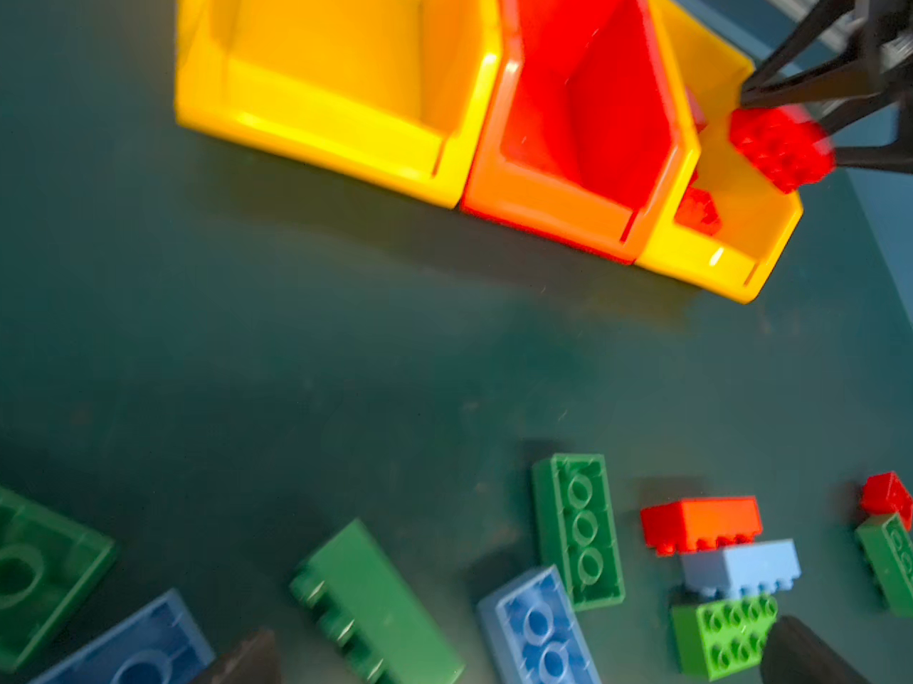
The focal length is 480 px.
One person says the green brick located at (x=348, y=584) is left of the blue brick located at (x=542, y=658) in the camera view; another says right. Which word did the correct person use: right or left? left
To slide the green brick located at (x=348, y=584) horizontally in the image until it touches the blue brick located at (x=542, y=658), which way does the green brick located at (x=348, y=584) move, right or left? right
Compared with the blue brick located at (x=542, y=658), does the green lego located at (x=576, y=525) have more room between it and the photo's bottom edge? yes
